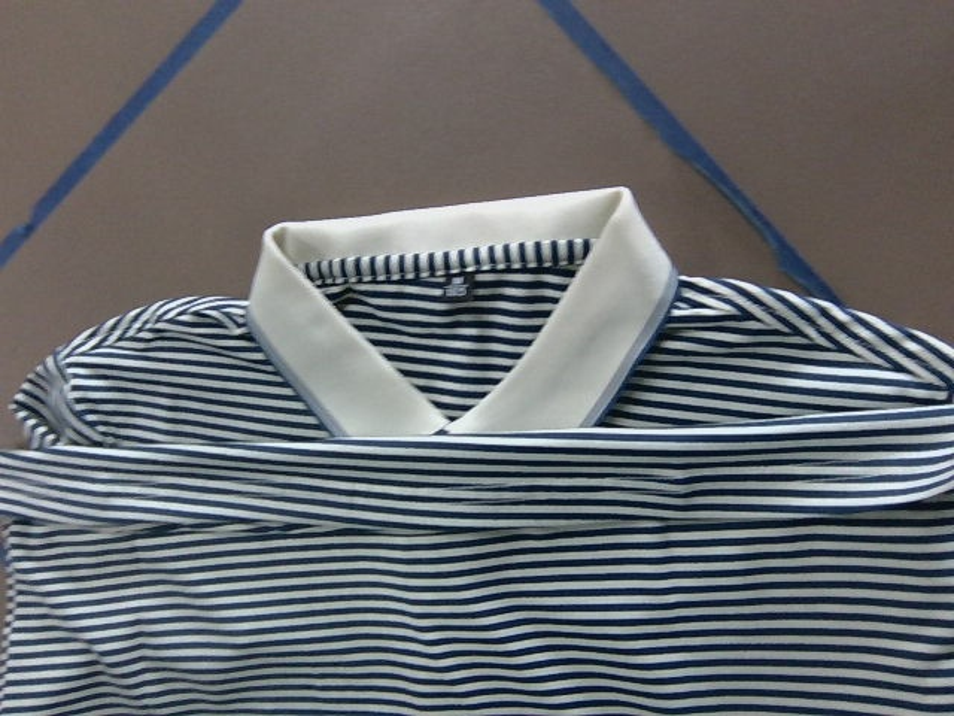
Can u tell how long the collar located at x=611, y=312 is
Give it in inches. No need to be exact. Return JSON. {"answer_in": 7}
